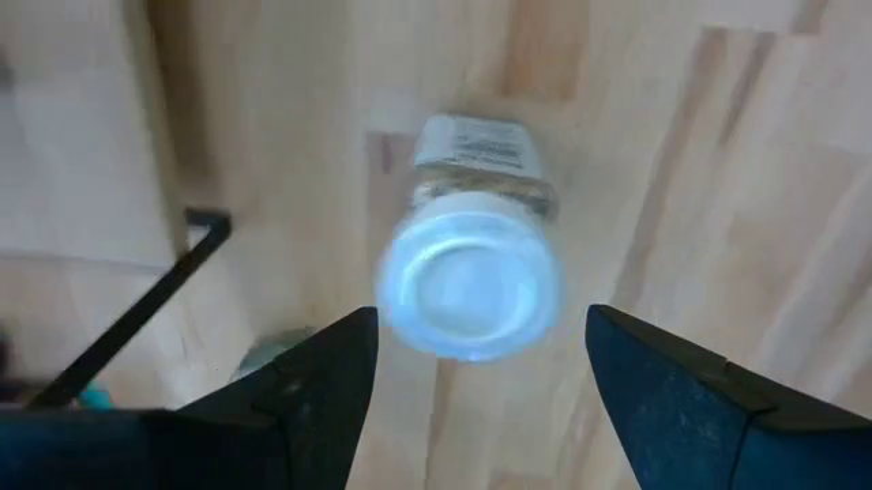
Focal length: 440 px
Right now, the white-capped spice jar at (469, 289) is 10mm from the gripper tips.
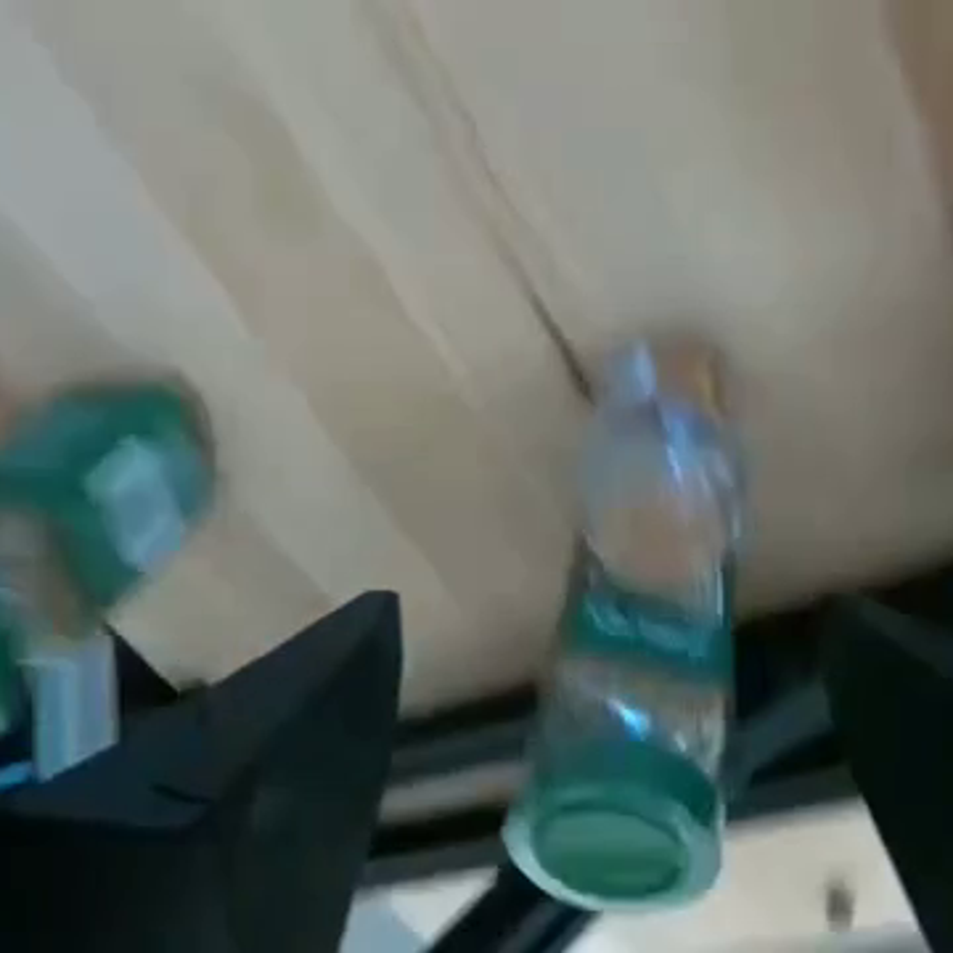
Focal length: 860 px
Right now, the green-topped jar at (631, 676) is 83mm from the gripper tips.
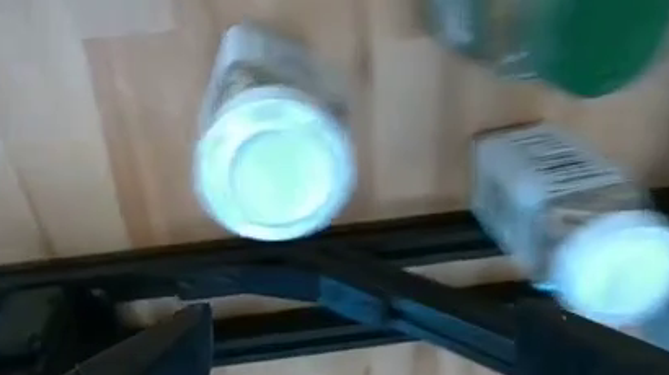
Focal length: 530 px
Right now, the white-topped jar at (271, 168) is 57mm from the gripper tips.
